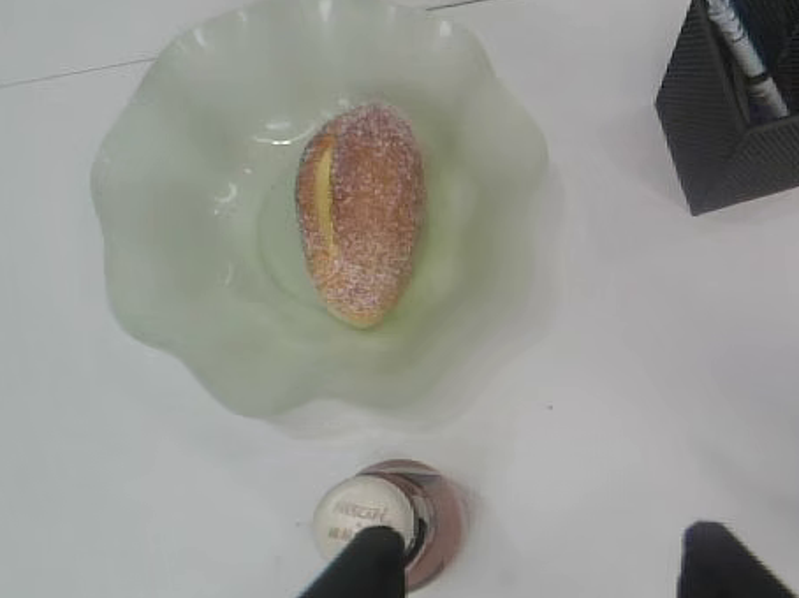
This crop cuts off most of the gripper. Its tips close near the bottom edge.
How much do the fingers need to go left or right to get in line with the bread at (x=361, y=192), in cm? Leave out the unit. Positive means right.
-8.2

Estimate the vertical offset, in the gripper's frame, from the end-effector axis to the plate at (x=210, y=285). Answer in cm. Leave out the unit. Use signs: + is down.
5.3

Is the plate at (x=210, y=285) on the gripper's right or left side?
left

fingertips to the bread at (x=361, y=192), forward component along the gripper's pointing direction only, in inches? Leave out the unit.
12.2

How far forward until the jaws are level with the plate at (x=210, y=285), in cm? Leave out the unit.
33.0

